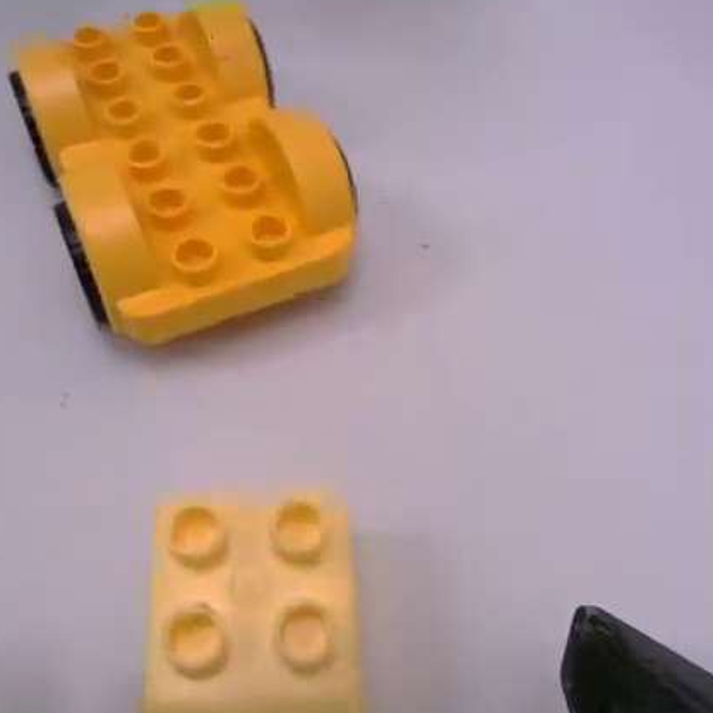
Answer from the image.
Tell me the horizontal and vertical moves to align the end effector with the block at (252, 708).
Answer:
Left: 0.3 centimeters and down: 0.3 centimeters
